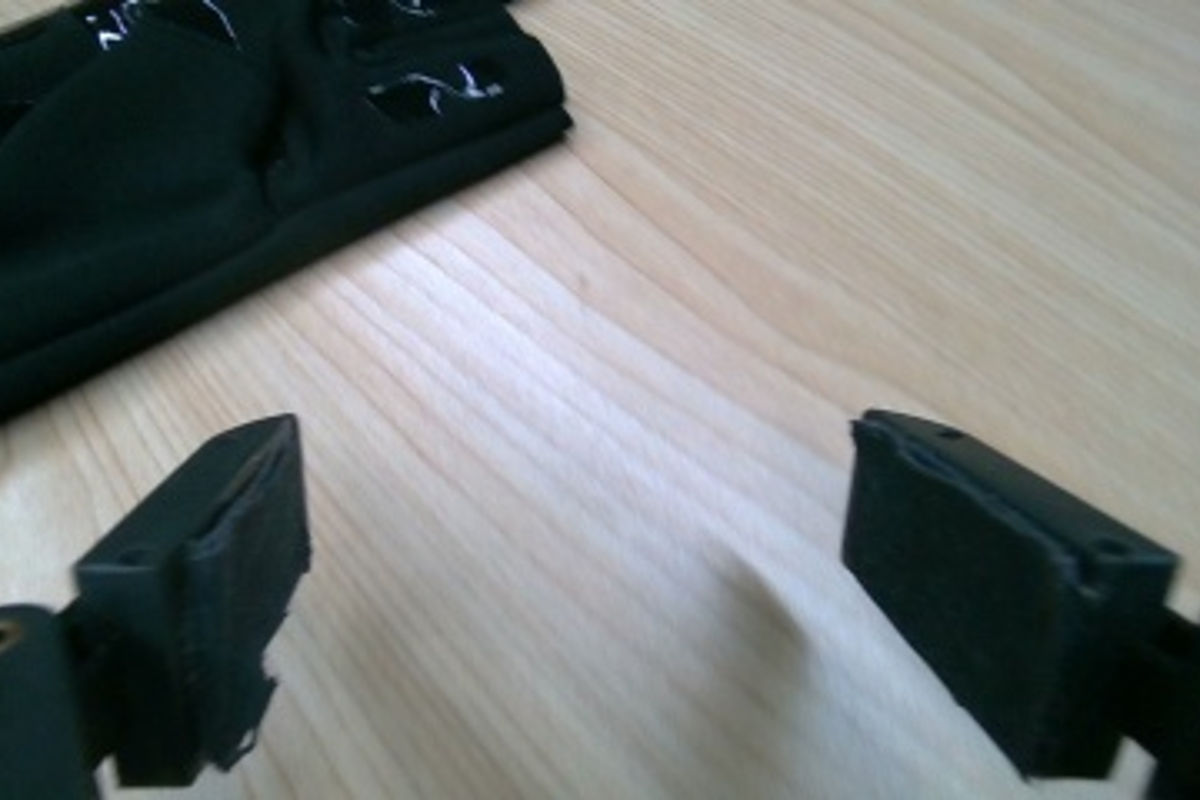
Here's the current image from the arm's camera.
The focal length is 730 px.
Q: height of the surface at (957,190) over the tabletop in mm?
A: ~0 mm
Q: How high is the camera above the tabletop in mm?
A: ~116 mm
